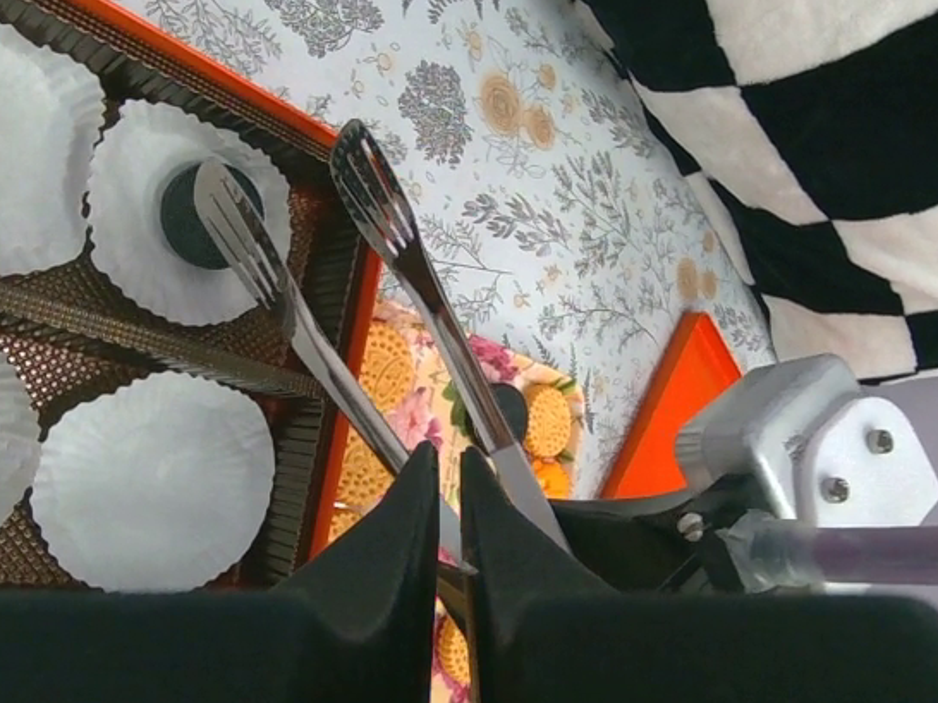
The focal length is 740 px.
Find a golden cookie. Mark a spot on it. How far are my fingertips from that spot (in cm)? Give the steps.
Where the fingertips would meet: at (451, 455), depth ≈ 14.9 cm
Golden cookie: at (547, 439), depth ≈ 48.8 cm
Ahead = object depth - fingertip depth = 48.8 - 14.9 = 33.9 cm
Right of the fingertips ≈ 5.8 cm
Down from the fingertips ≈ 3.2 cm
Straight-line distance = √(ahead² + right² + down²) = √(33.9² + 5.8² + 3.2²) = 34.5 cm
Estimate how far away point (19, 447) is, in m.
0.268
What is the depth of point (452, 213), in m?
0.452
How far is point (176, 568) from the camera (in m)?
0.312
